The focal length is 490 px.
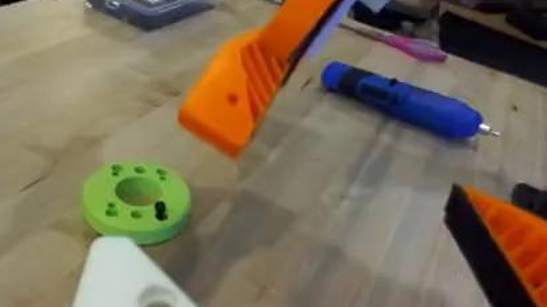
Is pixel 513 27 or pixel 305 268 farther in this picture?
pixel 513 27

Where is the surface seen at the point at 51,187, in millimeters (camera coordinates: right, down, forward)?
(-188, 29, 398)

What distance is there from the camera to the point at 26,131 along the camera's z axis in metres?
0.453

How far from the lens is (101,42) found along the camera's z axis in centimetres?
65.3

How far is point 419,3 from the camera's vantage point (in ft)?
5.212

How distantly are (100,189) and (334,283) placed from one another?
0.666ft

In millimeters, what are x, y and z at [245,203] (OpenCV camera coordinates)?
(-26, 47, 448)

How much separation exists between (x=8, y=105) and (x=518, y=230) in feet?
1.580

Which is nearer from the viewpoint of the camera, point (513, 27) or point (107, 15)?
point (107, 15)

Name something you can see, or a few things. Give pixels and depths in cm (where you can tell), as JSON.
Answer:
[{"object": "clear box", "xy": [148, 10]}, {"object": "disc", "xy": [138, 199], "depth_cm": 40.9}, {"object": "wedge", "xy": [244, 78], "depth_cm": 25.2}]

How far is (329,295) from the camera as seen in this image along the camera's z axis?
38.1 centimetres

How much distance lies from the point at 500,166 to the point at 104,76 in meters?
0.490

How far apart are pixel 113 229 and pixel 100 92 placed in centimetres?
24.0

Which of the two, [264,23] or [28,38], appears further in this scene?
[264,23]

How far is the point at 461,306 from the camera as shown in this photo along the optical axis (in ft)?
1.343

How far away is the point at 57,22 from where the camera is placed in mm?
673

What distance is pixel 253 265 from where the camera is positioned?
1.267 ft

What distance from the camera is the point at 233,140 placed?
0.241 m
